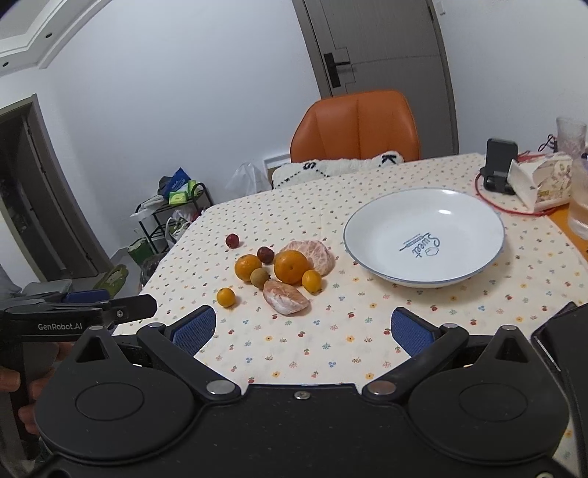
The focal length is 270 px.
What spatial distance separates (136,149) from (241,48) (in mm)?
1167

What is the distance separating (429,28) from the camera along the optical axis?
1217 millimetres

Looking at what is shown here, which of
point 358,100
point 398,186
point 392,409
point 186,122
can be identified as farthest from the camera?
point 186,122

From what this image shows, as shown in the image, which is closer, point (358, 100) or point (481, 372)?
point (481, 372)

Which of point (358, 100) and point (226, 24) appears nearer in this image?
point (358, 100)

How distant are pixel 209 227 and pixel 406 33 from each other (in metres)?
1.70

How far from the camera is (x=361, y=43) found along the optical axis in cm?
135.5

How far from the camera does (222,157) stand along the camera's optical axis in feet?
6.18

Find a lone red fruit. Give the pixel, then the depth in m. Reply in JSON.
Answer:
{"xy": [232, 241], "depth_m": 0.469}

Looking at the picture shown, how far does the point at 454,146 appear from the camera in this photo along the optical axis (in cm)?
164.7

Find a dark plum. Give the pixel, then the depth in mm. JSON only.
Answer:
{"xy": [265, 254], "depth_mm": 399}

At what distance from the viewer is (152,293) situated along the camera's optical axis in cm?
42.2

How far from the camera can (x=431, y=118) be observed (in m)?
1.57

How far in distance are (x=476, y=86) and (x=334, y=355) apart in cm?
159.0

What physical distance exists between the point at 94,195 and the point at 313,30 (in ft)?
8.00

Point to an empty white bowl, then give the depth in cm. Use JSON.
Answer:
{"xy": [423, 235], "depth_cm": 35.0}

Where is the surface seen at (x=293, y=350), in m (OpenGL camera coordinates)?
(-0.009, -0.110, -0.265)

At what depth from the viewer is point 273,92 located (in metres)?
1.61

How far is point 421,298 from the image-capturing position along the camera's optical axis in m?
0.27

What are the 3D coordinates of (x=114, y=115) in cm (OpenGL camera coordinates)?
(-155.0, 105.1, -168.7)
